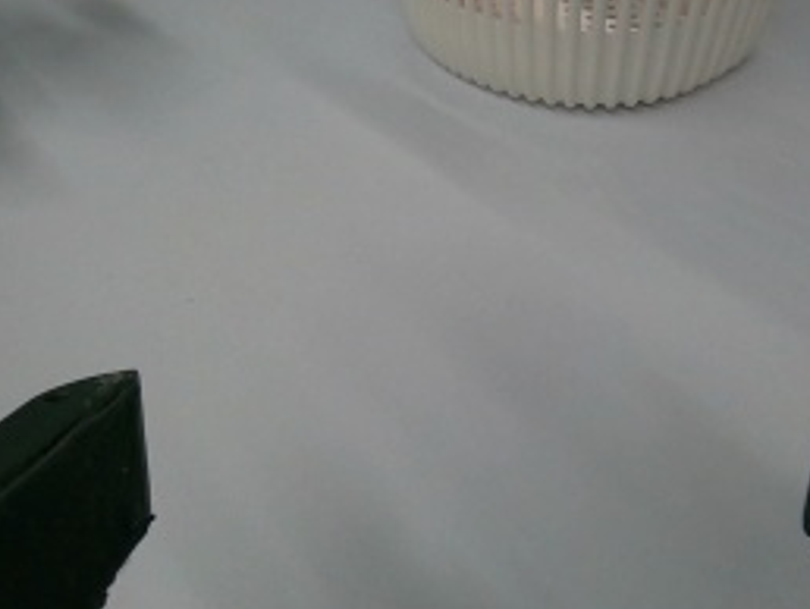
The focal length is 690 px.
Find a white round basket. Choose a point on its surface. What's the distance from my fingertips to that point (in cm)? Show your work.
Where the fingertips would meet: pixel (460, 381), depth ≈ 11.2 cm
White round basket: pixel (566, 36), depth ≈ 22.6 cm
Ahead = object depth - fingertip depth = 22.6 - 11.2 = 11.4 cm
Right of the fingertips ≈ 4.4 cm
Down from the fingertips ≈ -10.8 cm
Straight-line distance = sqrt(ahead^2 + right^2 + down^2) = sqrt(11.4^2 + 4.4^2 + (-10.8)^2) = 16.3 cm
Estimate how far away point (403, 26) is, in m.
0.302
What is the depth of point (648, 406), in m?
0.171
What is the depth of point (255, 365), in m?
0.195
